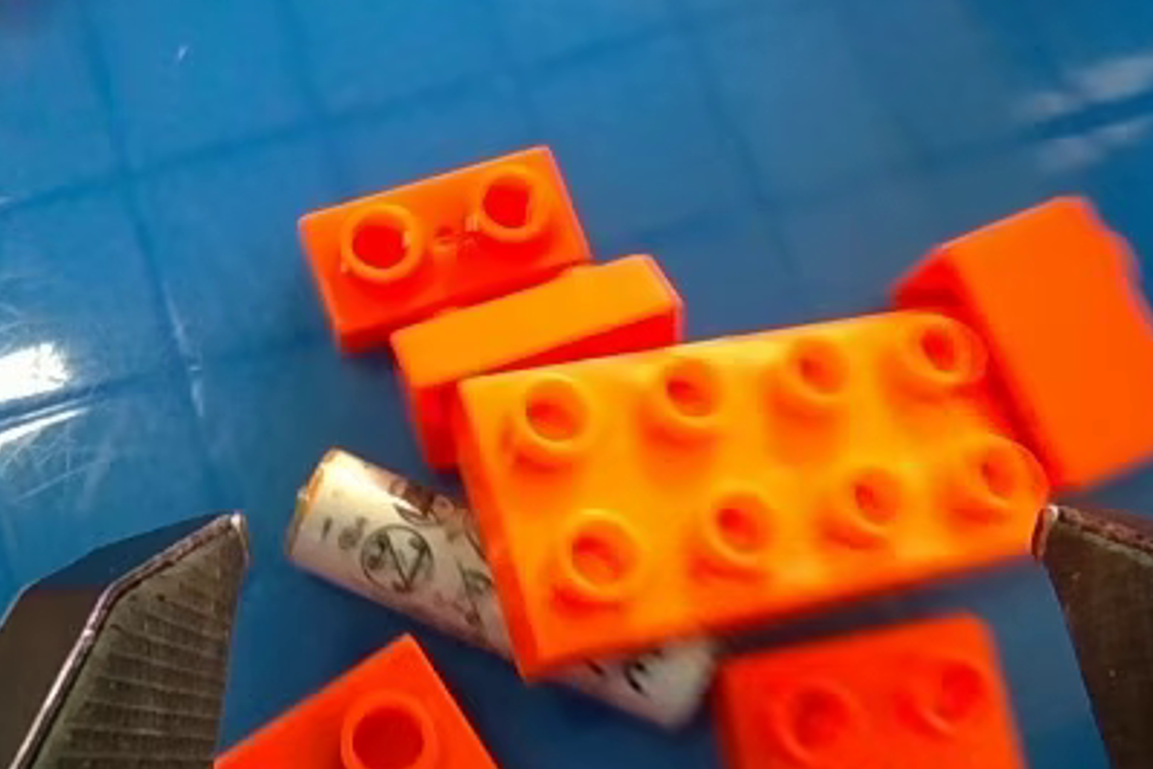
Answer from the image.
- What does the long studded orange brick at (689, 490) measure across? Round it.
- In reality, the long studded orange brick at (689, 490) is 3 cm wide.
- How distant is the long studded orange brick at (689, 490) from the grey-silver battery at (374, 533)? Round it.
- The distance of the grey-silver battery at (374, 533) from the long studded orange brick at (689, 490) is about 3 cm.
